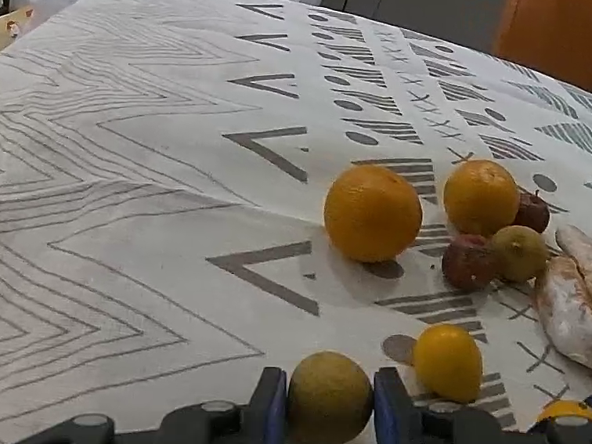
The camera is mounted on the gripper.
Suppose the brown fruit located at (471, 266) gets bumped rightward in the photo. Does that move it toward the centre?
no
To slide the brown fruit located at (471, 266) away from the centre of the photo, which side of it should you push on, right or left?
left
